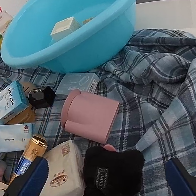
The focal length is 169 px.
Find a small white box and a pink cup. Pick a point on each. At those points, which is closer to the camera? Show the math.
Small white box: at (64, 28), depth: about 31.3 cm
Pink cup: at (89, 118), depth: about 21.5 cm
Depths: 21.5 < 31.3
Answer: pink cup
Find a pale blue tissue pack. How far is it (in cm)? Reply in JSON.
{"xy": [11, 139], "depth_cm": 22.1}
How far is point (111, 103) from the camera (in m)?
0.225
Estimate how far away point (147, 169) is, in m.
0.180
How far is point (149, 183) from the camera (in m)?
0.170
